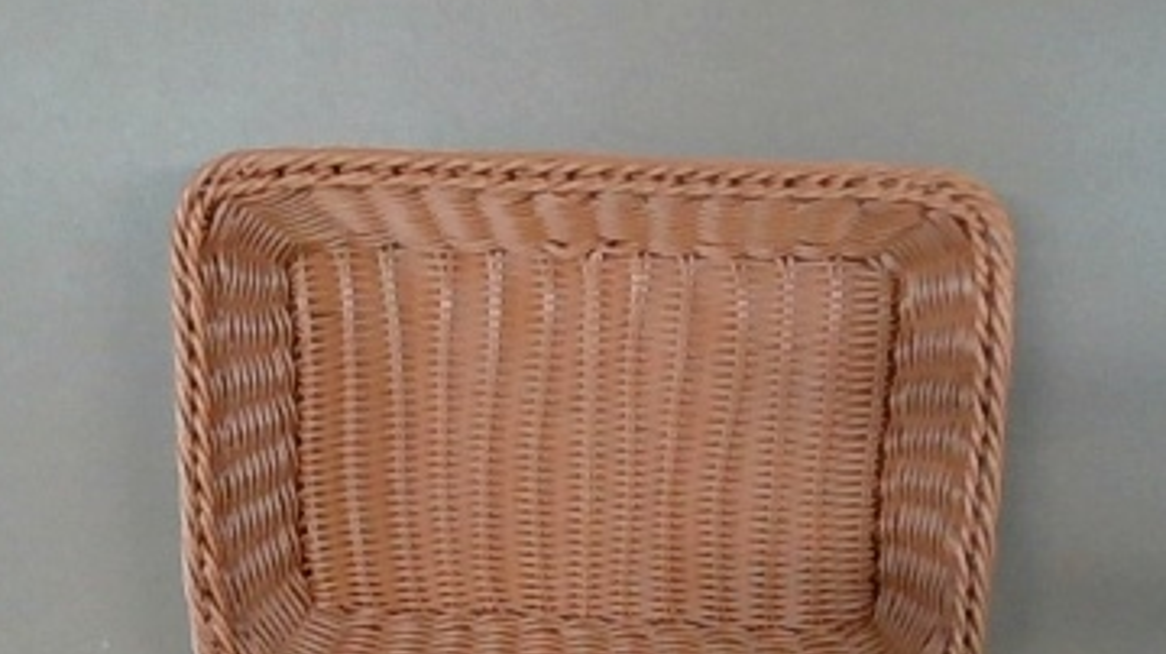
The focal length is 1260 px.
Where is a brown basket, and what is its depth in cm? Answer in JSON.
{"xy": [565, 441], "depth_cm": 58.8}
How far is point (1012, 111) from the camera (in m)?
0.552
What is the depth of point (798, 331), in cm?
57.2
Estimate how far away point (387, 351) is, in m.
0.582
